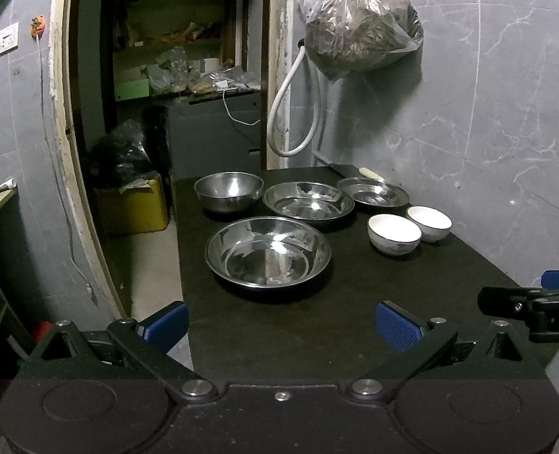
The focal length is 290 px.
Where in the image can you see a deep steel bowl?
(228, 190)

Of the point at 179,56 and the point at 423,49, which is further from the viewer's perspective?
the point at 179,56

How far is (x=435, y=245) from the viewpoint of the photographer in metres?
0.45

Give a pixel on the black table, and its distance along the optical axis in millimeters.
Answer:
(279, 331), 297 millimeters

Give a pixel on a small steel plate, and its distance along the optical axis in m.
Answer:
(373, 192), 0.631 m

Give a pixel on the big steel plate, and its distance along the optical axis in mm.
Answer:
(267, 251), 407 mm

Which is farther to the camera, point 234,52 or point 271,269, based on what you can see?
point 234,52

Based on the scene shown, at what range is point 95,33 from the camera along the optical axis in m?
1.33

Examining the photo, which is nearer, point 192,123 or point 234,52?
point 192,123

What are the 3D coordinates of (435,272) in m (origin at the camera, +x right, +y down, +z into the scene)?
(0.234, 0.068, 0.387)

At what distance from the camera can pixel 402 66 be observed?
0.53 meters

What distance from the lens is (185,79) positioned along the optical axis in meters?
1.79

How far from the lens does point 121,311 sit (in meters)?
1.11

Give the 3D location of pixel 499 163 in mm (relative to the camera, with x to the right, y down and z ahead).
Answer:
(368, -108, 372)

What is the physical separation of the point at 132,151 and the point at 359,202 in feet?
5.22

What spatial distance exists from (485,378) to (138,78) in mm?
2220

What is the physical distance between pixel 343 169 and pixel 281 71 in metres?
0.42

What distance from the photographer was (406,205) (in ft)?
1.94

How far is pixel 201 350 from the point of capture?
10.63 inches

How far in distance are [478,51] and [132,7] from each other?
2.09m

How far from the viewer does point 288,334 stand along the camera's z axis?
0.29 meters
